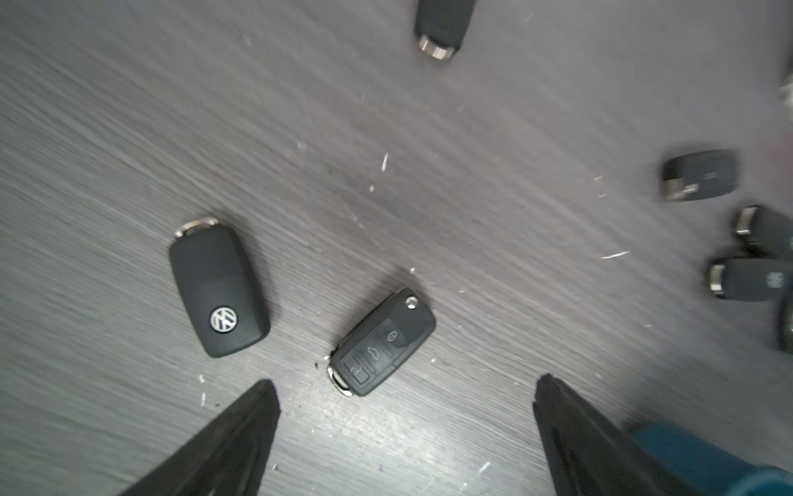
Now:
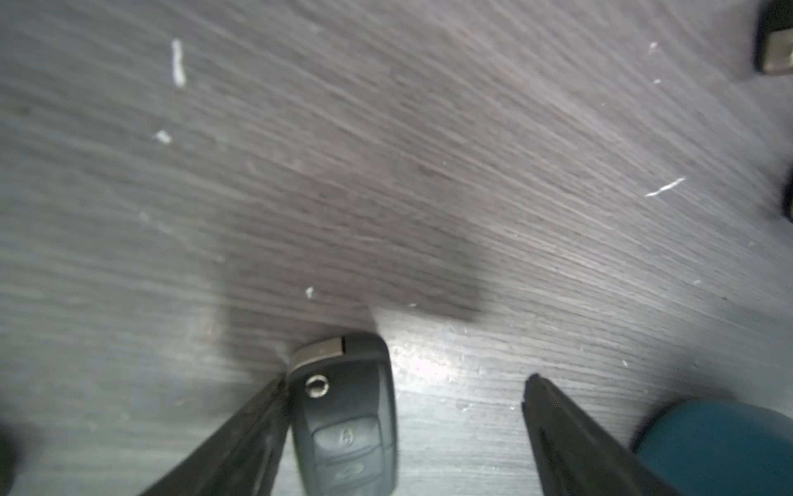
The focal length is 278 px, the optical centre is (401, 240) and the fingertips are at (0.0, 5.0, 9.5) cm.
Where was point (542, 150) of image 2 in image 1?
[537, 220]
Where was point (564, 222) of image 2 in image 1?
[550, 263]
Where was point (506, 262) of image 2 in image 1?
[516, 278]
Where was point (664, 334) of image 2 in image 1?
[626, 359]
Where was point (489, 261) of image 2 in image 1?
[505, 275]
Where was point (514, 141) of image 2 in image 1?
[521, 214]
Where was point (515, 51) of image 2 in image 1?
[523, 173]
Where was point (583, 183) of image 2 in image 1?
[561, 242]
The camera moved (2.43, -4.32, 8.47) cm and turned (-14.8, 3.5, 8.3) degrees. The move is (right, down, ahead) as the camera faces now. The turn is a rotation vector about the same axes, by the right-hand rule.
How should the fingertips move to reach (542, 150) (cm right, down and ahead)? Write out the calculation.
Same point in image 1: (537, 220)
Lens distortion: small
With the camera's turn undone = (537, 220) rotated by (14.8, -3.5, -8.3) degrees = (515, 127)
Parallax in x = 515 − 542 = -27 px
Pixels from centre = 515 − 401 = 114 px
Depth = (focal length × move right − pixels from centre × move ahead) / parallax = (278 × 2.43 − 114 × 8.47) / (-27) = (675.54 − 965.58) / (-27) = -290.04 / (-27) = 10.7 cm
Right of the camera ≈ 5.4 cm
Down from the camera ≈ -3.2 cm
Offset = (right, down, depth) − fingertips = (5.4, -3.2, 10.7) − (0.0, 5.0, 9.5) = (5.4, -8.2, 1.2) cm
If I closed now, would that point be between the fingertips? no
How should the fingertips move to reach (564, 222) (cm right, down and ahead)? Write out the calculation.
Same point in image 1: (550, 263)
Lens distortion: small, but non-square pixels can throw off triangulation
Estimated depth ≈ 11.1 cm
Right of the camera = (x − centre x) × depth / focal length = (564 − 401) × 11.1 / 278 = 6.5 cm
Down from the camera = (y − centre y) × depth / focal length = (222 − 240) × 11.1 / 278 = -0.7 cm
Offset = (right, down, depth) − fingertips = (6.5, -0.7, 11.1) − (0.0, 5.0, 9.5) = (6.5, -5.7, 1.6) cm
If I closed now, would that point be between the fingertips? no
